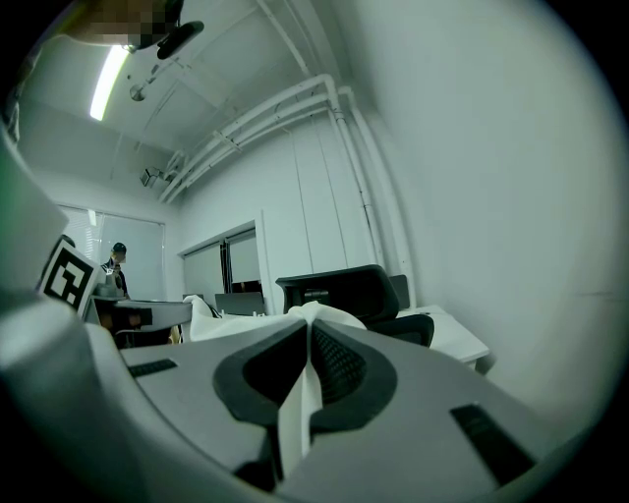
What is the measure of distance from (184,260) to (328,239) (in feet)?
9.22

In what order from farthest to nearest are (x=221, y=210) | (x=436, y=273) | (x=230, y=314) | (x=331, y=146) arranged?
1. (x=221, y=210)
2. (x=230, y=314)
3. (x=331, y=146)
4. (x=436, y=273)

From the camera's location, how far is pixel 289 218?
138.8 centimetres

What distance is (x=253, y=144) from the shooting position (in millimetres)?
1691

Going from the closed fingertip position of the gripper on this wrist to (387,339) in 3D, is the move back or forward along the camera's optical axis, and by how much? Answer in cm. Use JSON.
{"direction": "back", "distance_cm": 3.2}

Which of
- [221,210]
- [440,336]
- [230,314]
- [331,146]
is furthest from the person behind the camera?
[221,210]

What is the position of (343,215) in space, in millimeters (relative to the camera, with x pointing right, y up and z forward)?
(235, 265, 1212)

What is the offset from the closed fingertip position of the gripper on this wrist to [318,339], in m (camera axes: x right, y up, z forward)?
(0.009, -0.010, -0.014)

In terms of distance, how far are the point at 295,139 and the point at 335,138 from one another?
47.4 centimetres

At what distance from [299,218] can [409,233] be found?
94.2 centimetres

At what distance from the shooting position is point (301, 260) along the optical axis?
1.31 m

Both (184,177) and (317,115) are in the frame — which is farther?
(184,177)

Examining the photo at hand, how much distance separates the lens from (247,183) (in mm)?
1643

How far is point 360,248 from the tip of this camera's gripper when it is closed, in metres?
1.10

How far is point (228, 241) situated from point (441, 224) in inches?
90.95

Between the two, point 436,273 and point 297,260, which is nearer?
point 436,273

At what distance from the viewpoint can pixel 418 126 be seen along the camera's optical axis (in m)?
0.67

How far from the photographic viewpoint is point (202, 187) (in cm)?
204.0

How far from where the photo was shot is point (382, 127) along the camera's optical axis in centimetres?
114.1

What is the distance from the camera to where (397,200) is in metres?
1.07

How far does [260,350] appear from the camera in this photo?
0.220 ft

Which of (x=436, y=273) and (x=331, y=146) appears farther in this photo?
(x=331, y=146)

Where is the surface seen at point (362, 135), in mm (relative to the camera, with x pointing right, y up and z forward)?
(441, 1059, 1170)

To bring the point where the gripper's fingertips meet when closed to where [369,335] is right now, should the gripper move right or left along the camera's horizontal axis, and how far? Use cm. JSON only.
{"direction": "right", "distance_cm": 4.0}

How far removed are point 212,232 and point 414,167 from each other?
2.37 metres

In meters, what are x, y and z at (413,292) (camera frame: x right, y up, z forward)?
(0.677, -0.311, 0.895)

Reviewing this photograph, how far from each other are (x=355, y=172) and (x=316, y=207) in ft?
1.47
